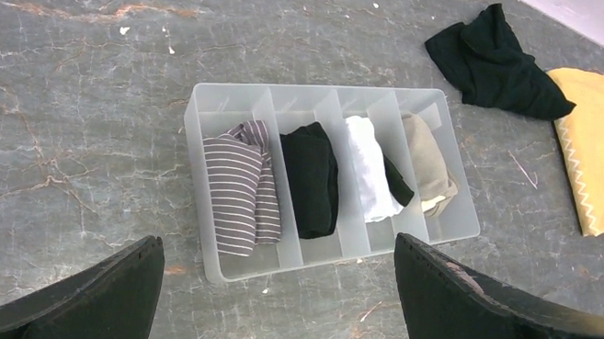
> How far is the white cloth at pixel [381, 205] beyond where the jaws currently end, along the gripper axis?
152 mm.
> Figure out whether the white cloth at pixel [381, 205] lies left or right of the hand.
Right.
